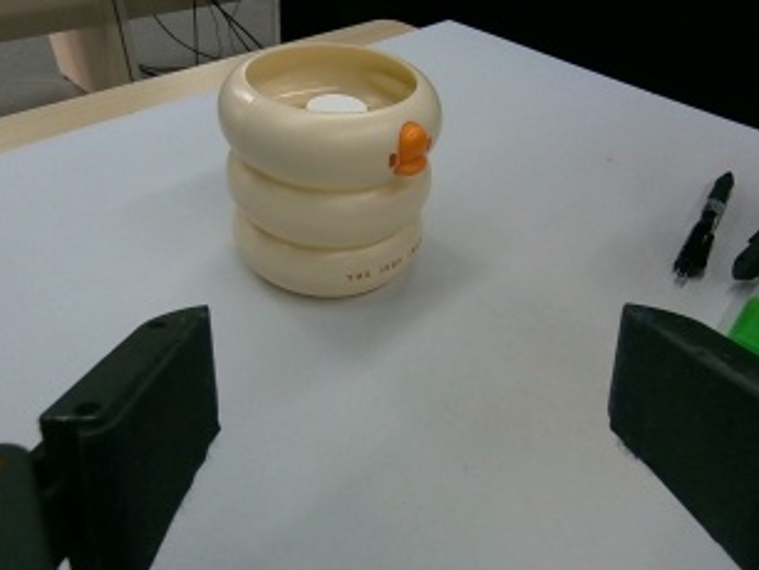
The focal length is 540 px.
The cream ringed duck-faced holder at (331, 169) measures 9.4 centimetres across.
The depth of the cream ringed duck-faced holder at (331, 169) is 22.0 centimetres.
